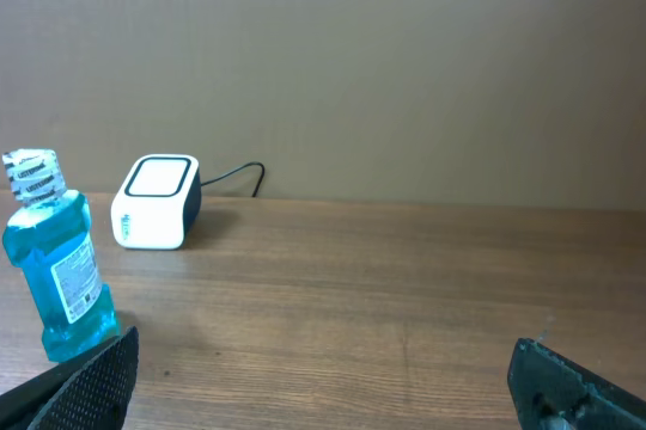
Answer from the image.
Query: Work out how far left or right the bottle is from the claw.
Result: Left: 19.8 cm.
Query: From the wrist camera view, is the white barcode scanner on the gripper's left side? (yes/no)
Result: Yes.
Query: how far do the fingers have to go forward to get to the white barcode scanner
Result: 36.4 cm.
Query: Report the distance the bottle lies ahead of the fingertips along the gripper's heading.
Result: 16.9 cm.
